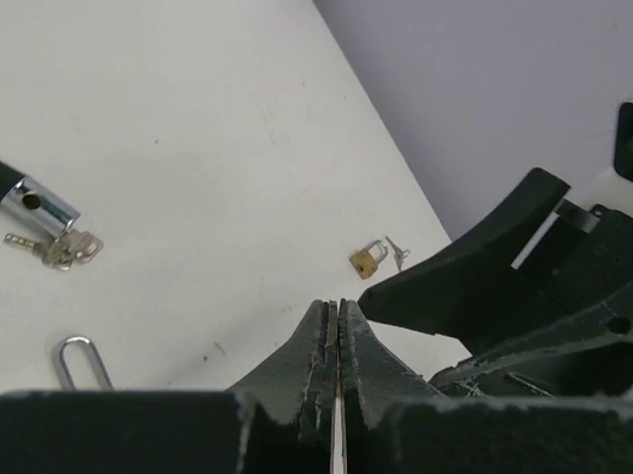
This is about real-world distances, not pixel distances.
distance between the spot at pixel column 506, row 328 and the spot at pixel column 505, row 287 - 21mm
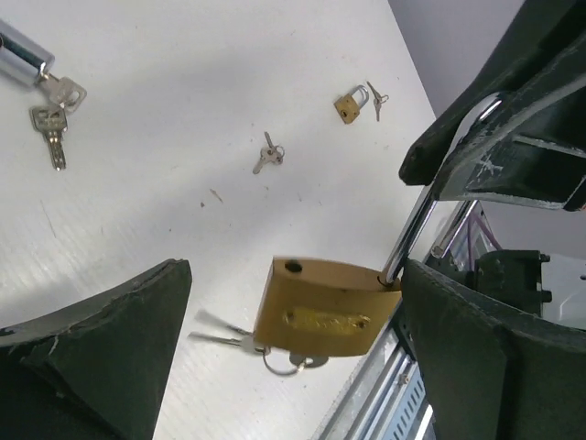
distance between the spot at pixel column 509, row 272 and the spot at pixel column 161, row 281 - 412mm
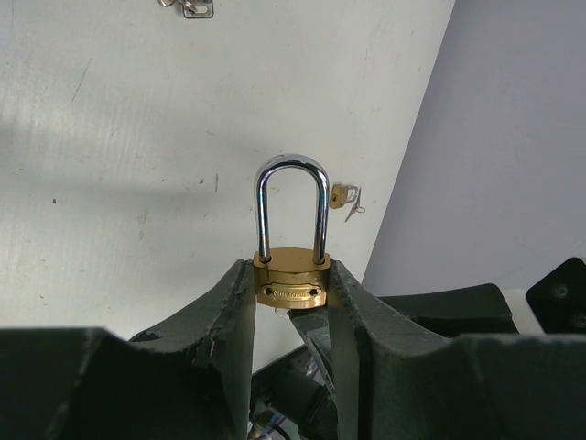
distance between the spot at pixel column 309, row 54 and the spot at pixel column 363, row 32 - 113mm
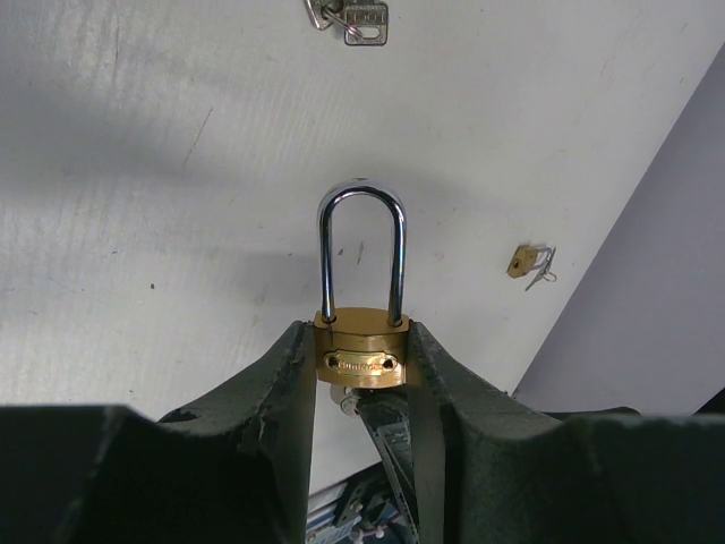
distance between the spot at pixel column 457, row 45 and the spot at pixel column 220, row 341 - 196mm
